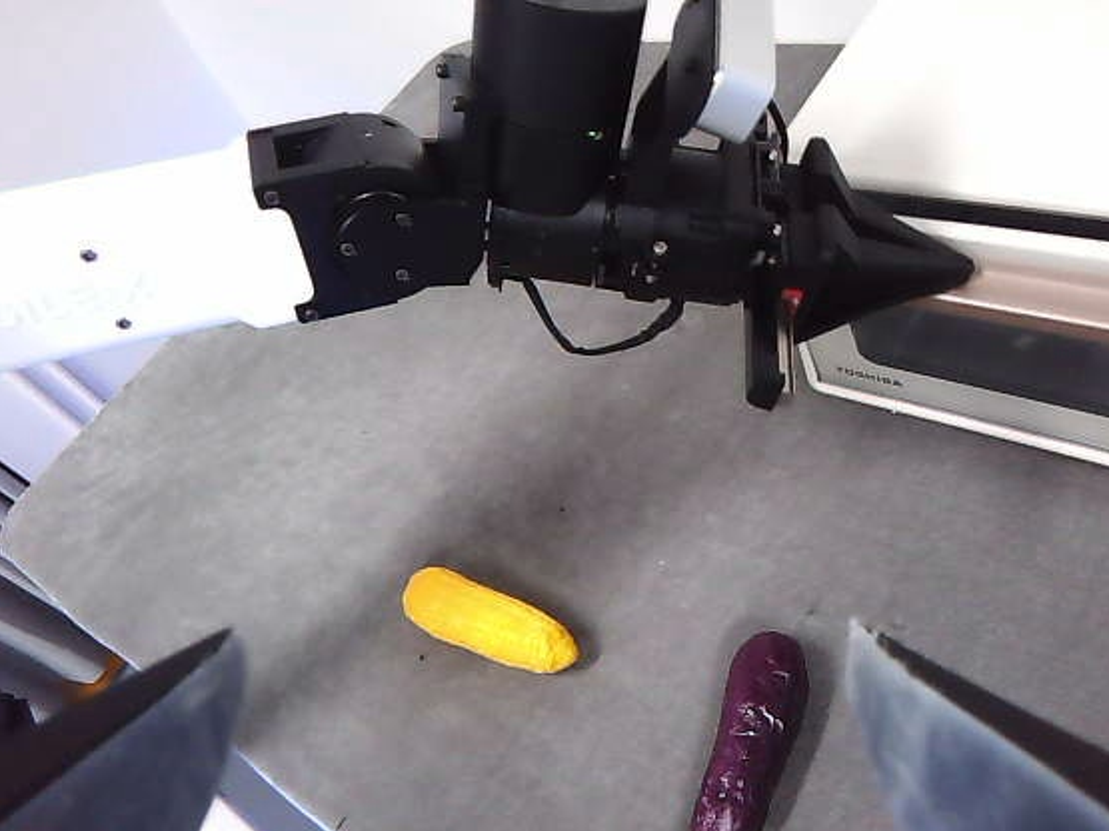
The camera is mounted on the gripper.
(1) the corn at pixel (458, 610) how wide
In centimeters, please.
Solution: Looks like 4.1 cm.
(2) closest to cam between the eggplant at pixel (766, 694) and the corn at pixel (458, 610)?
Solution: I'd say the eggplant.
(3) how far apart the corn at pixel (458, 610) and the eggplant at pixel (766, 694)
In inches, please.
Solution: Approximately 7.9 in.
